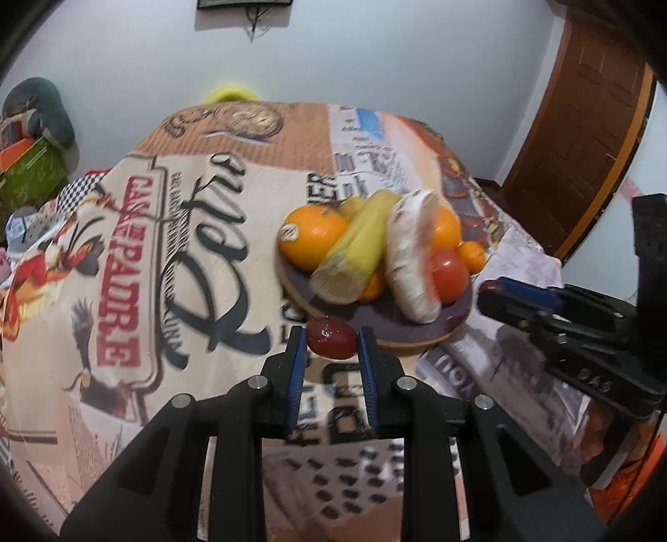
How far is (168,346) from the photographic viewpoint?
15.3cm

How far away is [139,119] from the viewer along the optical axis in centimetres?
77.5

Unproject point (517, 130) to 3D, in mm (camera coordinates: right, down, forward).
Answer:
(1493, -1125, 1460)

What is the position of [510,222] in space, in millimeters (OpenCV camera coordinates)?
(300, -79, 356)

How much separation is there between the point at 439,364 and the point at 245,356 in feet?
0.48

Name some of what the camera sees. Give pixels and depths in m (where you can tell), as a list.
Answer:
- wooden door [584, 138]
- red grape [332, 337]: 0.113 m

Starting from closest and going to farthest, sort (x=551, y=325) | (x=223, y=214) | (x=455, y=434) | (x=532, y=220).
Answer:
1. (x=455, y=434)
2. (x=551, y=325)
3. (x=223, y=214)
4. (x=532, y=220)

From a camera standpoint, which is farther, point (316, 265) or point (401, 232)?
point (316, 265)

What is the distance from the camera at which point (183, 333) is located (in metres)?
0.16

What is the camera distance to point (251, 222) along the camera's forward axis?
0.831ft

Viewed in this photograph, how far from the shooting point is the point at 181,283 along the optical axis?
181 millimetres

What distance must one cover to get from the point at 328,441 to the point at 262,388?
9.6cm

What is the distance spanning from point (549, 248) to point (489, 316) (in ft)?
6.74

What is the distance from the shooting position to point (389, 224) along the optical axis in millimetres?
164

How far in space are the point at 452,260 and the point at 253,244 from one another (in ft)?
0.59

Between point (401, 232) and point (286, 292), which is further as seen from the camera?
point (286, 292)

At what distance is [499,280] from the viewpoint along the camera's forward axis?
161mm

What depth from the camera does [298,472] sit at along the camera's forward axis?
0.12 meters
